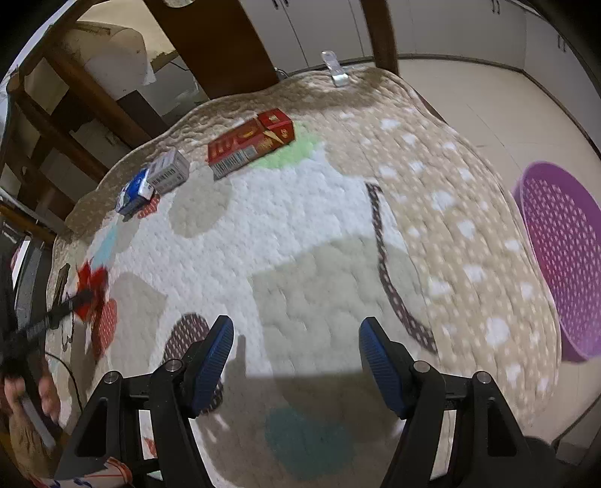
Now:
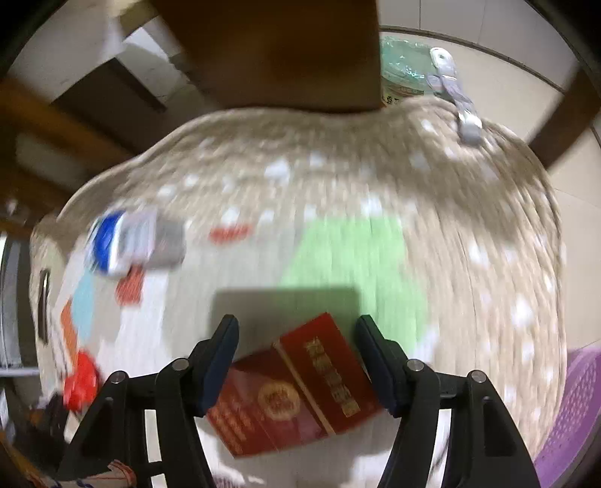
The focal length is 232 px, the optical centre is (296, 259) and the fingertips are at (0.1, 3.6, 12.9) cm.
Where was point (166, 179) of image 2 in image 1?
[180, 143]
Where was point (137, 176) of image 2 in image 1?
[162, 145]
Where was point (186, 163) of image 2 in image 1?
[191, 133]
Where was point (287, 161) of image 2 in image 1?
[243, 118]
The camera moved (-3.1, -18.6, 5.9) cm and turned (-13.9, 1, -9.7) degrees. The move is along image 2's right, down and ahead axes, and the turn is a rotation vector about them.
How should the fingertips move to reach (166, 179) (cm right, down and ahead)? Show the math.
Match in image 1: (180, 143)
Lens distortion: too large to triangulate
Depth ≈ 16.0 cm
Right of the camera ≈ -10.7 cm
Down from the camera ≈ -6.6 cm
From the fingertips = (right, down, depth) − fingertips = (-10.7, -6.6, 16.0) − (0.1, 3.6, 12.9) = (-10.8, -10.2, 3.1) cm
Would the fingertips close on that exact spot? no
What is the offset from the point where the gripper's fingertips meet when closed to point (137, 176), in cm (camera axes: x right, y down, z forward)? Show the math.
Match in image 1: (162, 145)
Lens distortion: too large to triangulate
Depth ≈ 15.4 cm
Right of the camera ≈ -13.6 cm
Down from the camera ≈ -7.0 cm
From the fingertips = (right, down, depth) − fingertips = (-13.6, -7.0, 15.4) − (0.1, 3.6, 12.9) = (-13.7, -10.6, 2.5) cm
Would the fingertips close on that exact spot? no
